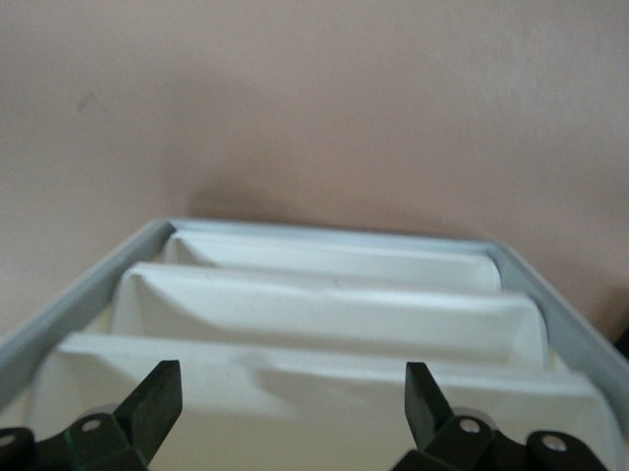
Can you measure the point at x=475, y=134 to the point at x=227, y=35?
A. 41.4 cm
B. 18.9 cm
B
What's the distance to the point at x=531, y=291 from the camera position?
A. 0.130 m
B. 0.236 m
B
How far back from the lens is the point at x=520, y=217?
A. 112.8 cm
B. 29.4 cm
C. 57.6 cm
B
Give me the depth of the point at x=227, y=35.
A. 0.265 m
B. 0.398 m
A
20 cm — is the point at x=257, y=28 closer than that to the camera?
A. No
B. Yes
A
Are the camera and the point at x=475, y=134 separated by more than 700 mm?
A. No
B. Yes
A
